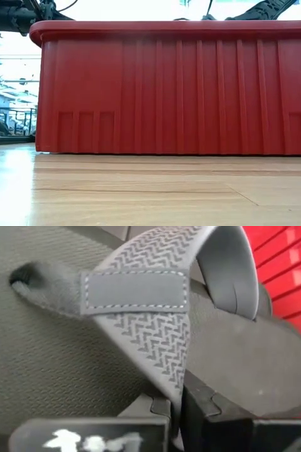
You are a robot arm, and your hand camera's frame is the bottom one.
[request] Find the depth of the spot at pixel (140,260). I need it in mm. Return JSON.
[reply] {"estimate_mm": 82}
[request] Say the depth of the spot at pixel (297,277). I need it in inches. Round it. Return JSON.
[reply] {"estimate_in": 9}
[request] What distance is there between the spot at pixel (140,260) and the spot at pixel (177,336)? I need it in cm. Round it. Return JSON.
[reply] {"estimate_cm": 3}
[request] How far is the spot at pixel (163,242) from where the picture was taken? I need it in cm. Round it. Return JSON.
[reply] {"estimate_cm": 9}
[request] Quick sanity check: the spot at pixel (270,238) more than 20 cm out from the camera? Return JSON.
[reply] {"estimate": true}
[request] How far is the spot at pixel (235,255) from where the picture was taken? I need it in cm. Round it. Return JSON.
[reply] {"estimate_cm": 13}
